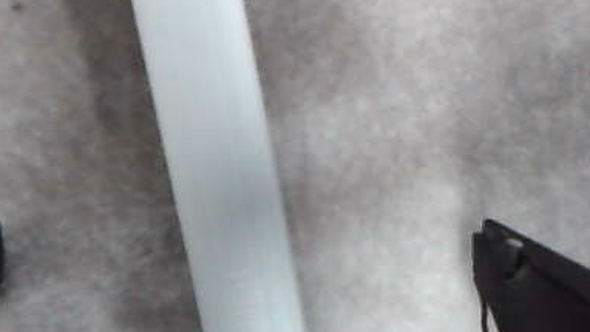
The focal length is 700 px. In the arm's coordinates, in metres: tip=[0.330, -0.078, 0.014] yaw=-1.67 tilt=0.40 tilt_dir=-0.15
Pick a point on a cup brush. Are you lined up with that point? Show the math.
Cup brush: at (200, 119)
Going straight down, the gripper lands at: (241, 247)
Gap right in the picture: about -0.006 m
Gap up in the picture: about 0.023 m
Picture right, in the arm's axes = (cos(yaw), sin(yaw)) = (cos(-1.67), sin(-1.67)) = (-0.099, -0.995)
Picture up, in the arm's axes = (-sin(yaw), cos(yaw)) = (0.995, -0.099)
Move = gap right * picture right + gap up * picture up = -0.006 * (-0.099, -0.995) + 0.023 * (0.995, -0.099) = (0.023, 0.004) m
Goal = tip + move = (0.330, -0.078) + (0.023, 0.004) = (0.353, -0.074) m
Distance to move = sqrt(0.023^2 + 0.004^2) = 0.023 m
Lined up (within 0.02 m)? 0.023 >= 0.02, so no
